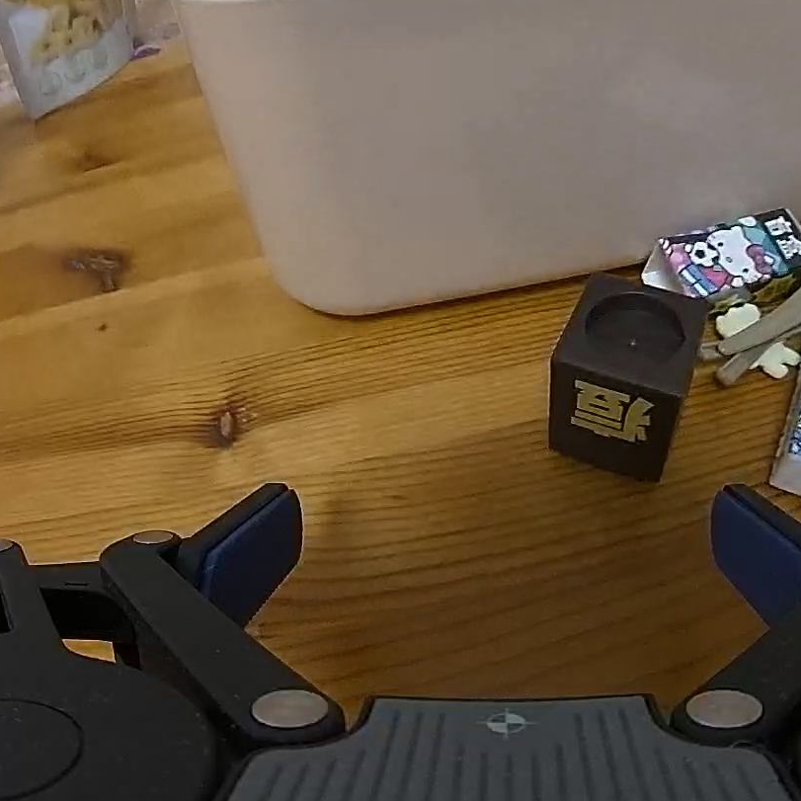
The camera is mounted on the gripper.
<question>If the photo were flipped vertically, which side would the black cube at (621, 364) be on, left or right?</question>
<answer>Right.</answer>
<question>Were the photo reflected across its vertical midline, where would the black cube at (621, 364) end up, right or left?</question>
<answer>Left.</answer>
